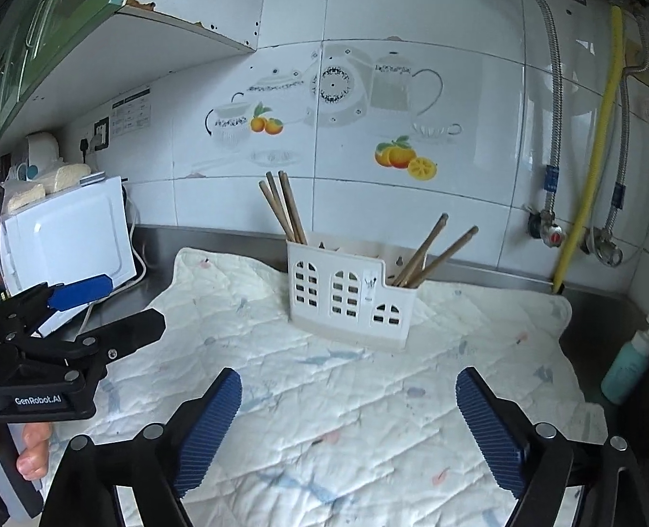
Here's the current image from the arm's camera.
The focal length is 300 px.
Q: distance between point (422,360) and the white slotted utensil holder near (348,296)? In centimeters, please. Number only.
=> 14.3
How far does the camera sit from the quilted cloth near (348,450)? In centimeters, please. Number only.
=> 25.9
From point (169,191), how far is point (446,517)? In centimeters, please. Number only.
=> 73.3
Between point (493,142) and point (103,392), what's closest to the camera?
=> point (103,392)
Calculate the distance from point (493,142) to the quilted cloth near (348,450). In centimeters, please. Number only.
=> 46.7
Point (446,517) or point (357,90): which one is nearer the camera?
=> point (446,517)
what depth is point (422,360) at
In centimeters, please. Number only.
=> 39.2
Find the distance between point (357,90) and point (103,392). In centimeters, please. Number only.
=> 58.1
